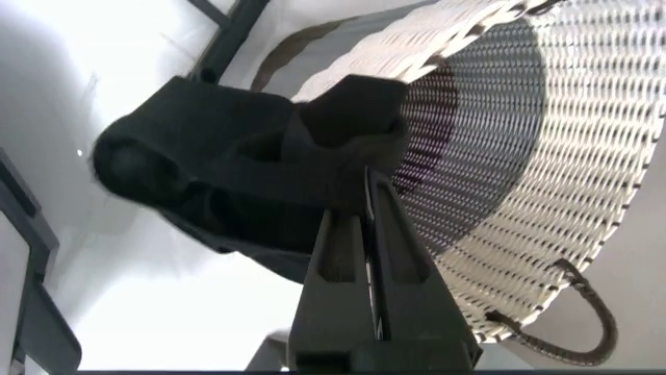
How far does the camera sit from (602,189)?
46.0 centimetres

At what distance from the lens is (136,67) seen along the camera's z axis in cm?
48.0

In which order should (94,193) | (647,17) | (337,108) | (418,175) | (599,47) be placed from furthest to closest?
(418,175), (94,193), (599,47), (647,17), (337,108)

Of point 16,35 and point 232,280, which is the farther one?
point 232,280

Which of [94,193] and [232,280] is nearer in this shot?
[94,193]

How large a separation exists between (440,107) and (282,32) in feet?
1.054

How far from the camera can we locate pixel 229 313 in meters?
0.673

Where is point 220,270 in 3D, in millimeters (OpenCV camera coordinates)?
(-208, 158, 637)

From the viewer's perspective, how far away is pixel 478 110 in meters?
0.604

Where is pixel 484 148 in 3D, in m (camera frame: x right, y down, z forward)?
(0.274, -0.068, 0.597)

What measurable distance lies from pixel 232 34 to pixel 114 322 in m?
0.518

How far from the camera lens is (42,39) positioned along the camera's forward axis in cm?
41.9

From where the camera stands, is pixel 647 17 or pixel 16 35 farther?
pixel 16 35

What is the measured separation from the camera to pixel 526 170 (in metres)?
0.539

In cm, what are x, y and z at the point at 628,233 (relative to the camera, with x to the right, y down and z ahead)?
(77.0, 12.2, 85.5)

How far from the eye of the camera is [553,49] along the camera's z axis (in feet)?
1.428

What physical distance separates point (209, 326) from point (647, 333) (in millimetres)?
984

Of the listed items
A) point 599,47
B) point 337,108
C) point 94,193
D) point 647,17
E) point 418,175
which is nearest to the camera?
point 337,108

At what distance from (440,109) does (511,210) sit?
0.801 ft

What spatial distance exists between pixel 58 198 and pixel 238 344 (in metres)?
0.437

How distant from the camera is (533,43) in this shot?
44.2 cm

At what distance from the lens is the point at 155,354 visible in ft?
2.051

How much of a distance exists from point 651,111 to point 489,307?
0.344 m
